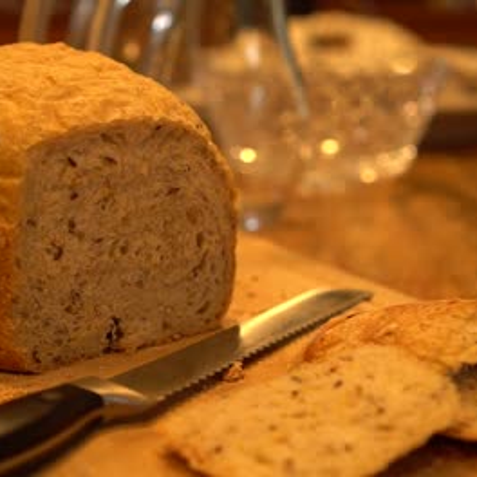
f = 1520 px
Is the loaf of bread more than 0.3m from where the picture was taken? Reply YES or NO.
YES
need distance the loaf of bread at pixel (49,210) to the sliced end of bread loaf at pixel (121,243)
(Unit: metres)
Around 0.05m, point to point.
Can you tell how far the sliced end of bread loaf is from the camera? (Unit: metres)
About 0.72m.
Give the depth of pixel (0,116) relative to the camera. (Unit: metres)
About 0.69m from the camera.
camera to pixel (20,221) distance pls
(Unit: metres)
Looks like 0.68m.
